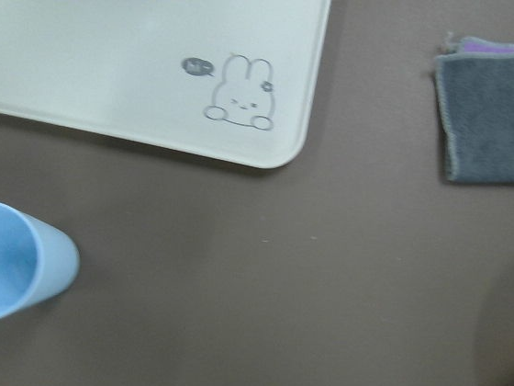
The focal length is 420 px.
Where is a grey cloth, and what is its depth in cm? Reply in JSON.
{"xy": [507, 115], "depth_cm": 37.2}
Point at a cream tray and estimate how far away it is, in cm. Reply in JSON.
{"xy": [144, 63], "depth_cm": 37.3}
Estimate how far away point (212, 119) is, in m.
0.369
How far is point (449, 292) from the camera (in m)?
0.361
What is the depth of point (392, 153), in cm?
37.3
